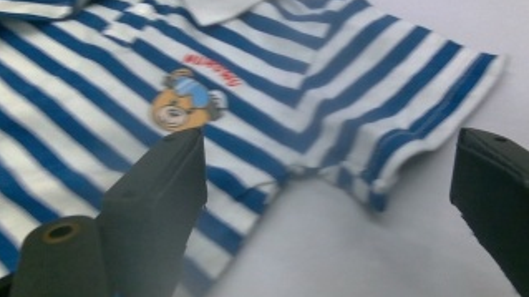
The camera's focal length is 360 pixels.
Is the breadth of the short sleeve at (398,82) smaller than 39 millimetres?
A) Yes
B) No
Answer: B
